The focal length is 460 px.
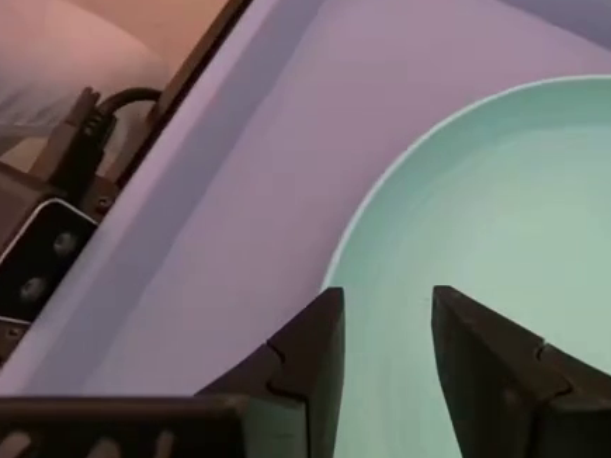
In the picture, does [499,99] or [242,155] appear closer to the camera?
[499,99]

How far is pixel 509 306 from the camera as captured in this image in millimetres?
175

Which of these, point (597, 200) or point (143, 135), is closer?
point (597, 200)

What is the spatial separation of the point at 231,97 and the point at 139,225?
0.212ft

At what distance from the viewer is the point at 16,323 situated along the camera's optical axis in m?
0.158

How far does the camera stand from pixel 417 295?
17.2 cm

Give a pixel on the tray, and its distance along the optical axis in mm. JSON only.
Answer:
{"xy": [298, 138], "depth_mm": 203}

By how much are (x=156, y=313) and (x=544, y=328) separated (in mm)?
153

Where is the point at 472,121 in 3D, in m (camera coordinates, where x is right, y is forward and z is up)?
(0.064, 0.169, 0.041)

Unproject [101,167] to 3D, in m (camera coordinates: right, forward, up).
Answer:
(-0.087, 0.203, 0.026)

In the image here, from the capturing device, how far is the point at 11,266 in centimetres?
14.7

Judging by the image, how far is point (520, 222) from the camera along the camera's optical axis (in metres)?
0.180

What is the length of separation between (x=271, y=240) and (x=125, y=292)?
59mm

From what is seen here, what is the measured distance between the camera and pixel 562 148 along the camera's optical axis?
181mm

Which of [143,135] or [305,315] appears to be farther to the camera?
[143,135]

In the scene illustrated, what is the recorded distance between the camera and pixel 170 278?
7.31 inches

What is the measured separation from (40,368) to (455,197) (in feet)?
0.528

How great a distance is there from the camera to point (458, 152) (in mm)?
174
